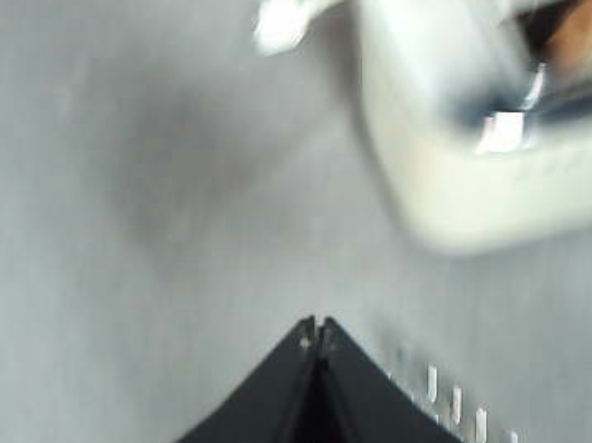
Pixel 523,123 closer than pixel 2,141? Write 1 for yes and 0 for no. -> 1
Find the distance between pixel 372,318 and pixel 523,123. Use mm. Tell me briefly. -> That's roughly 201 millimeters.
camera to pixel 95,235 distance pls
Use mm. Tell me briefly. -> That's 526 millimeters.
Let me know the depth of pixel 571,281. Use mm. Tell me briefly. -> Estimated at 482 millimeters.
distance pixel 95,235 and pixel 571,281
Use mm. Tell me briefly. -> ~321 millimeters
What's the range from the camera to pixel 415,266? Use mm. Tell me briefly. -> Around 496 millimeters.
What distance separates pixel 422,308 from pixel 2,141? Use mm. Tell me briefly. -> Roughly 328 millimeters in a straight line.
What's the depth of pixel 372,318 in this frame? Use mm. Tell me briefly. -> It's roughly 487 millimeters from the lens.
